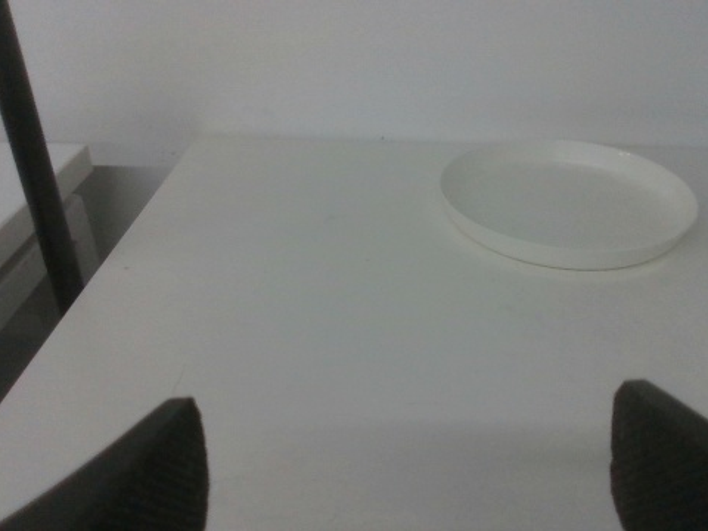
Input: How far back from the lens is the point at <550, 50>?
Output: 56.5 centimeters
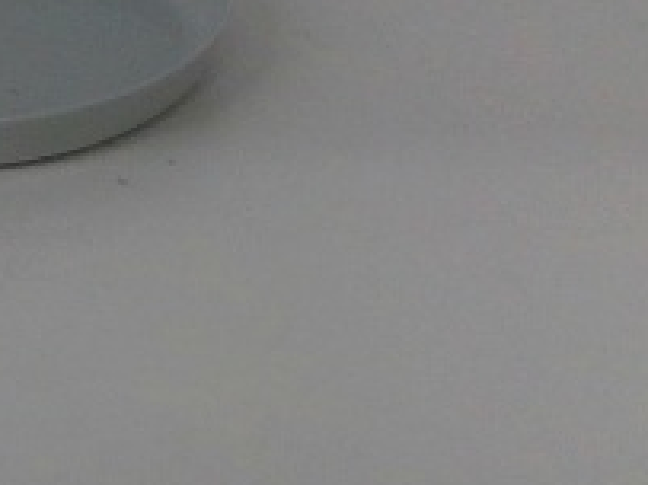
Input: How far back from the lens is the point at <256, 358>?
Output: 36.0 centimeters
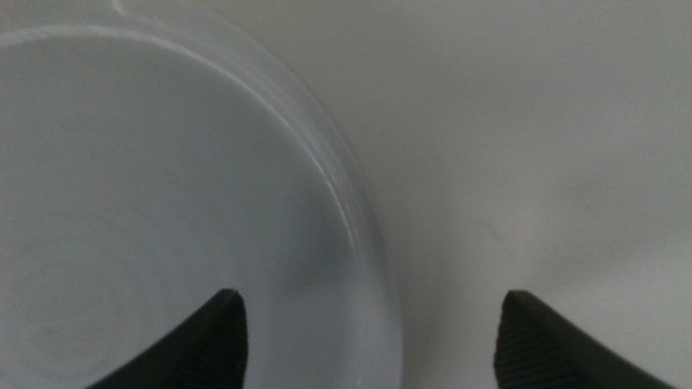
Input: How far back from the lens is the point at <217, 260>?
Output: 13.7 centimeters
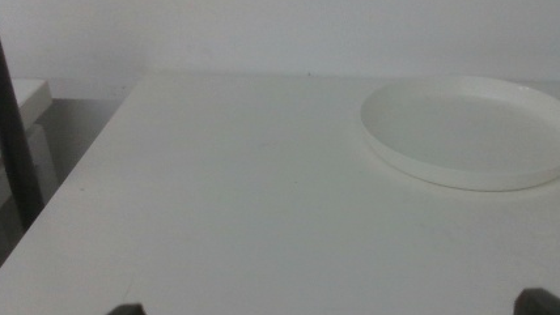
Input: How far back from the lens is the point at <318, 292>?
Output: 34.0 centimeters
